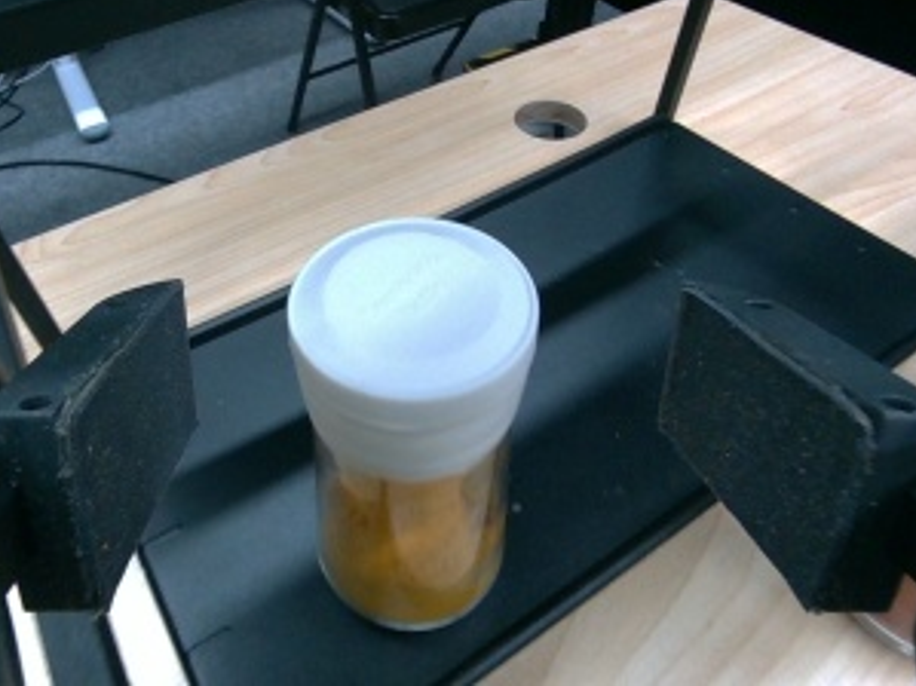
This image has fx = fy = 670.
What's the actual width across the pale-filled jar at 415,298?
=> Maybe 1.8 in.
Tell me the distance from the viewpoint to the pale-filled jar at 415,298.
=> About 5.8 in from the camera.
